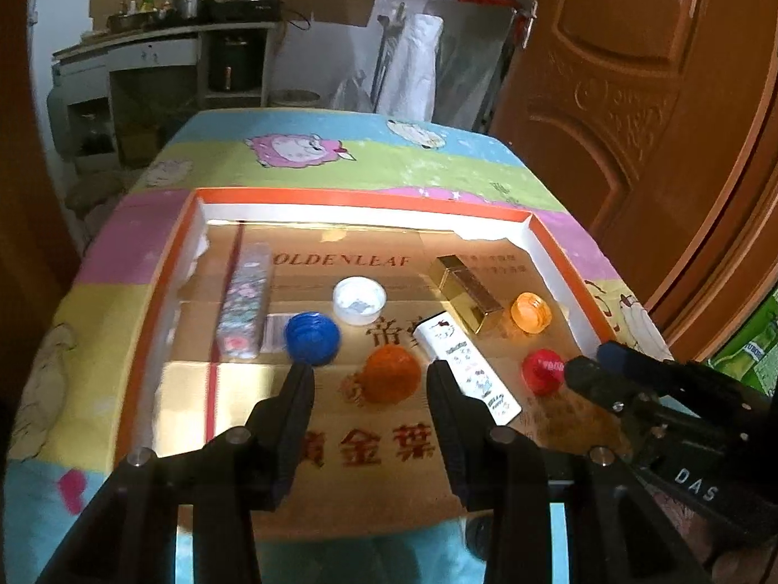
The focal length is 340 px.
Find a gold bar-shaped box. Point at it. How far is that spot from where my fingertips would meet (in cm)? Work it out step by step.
Where the fingertips would meet: at (372, 370), depth: about 13.1 cm
Gold bar-shaped box: at (458, 285), depth: about 22.1 cm
Ahead = object depth - fingertip depth = 22.1 - 13.1 = 9.0 cm
Right of the fingertips: about 5.7 cm
Down from the fingertips: about -3.2 cm
Distance = sqrt(ahead^2 + right^2 + down^2) = sqrt(9.0^2 + 5.7^2 + (-3.2)^2) = 11.1 cm
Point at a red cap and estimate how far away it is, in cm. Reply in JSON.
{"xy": [542, 368], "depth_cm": 19.2}
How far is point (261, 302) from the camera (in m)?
0.182
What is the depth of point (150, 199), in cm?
26.3
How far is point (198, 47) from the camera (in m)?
1.107
